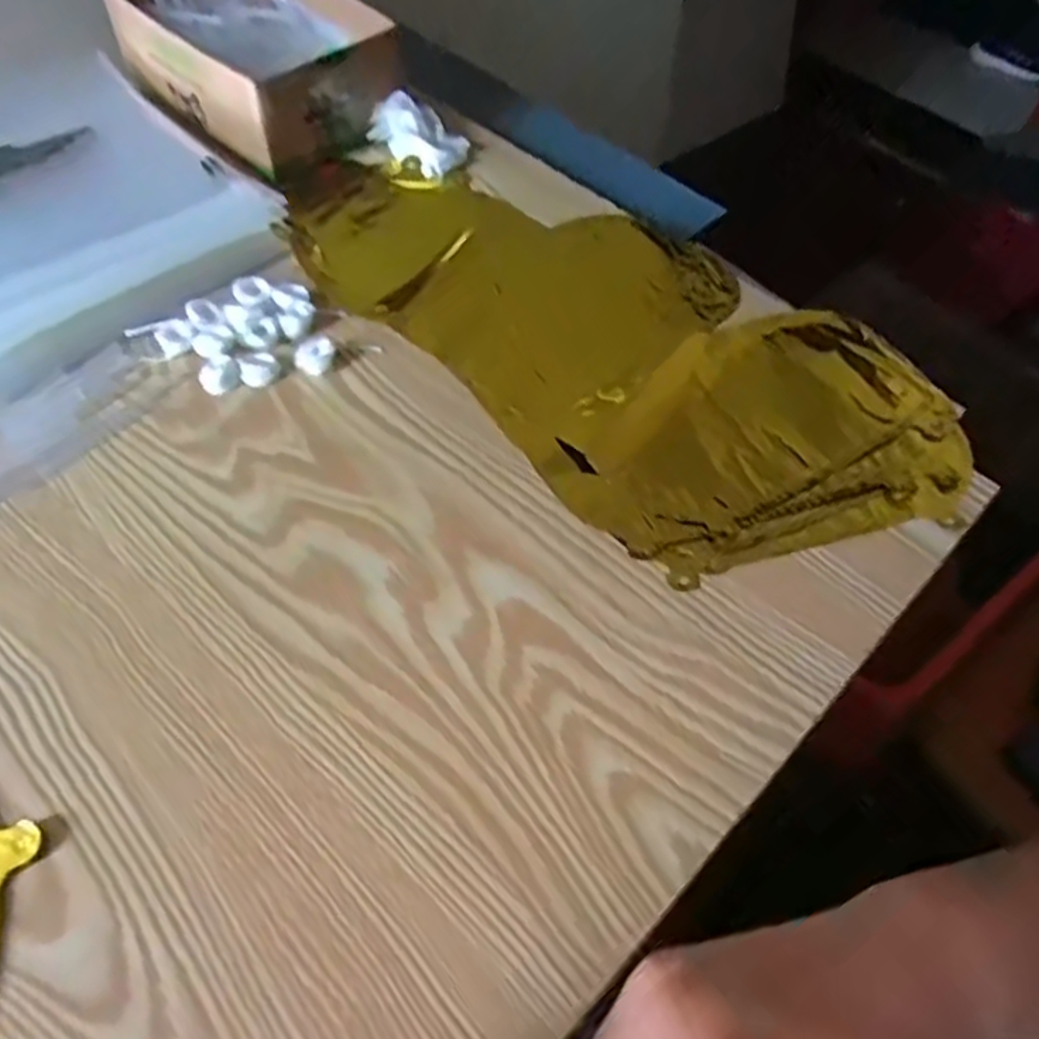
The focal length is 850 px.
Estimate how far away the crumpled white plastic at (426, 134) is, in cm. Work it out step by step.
Endpoints: (380, 102), (458, 170)
Actual size ≈ 7.4 cm
Size in the image = √((458 − 380)² + (170 − 102)²) = 103 px
Depth = focal length × actual size ÷ size in the image = 850 × 7.4 ÷ 103 = 61.1 cm
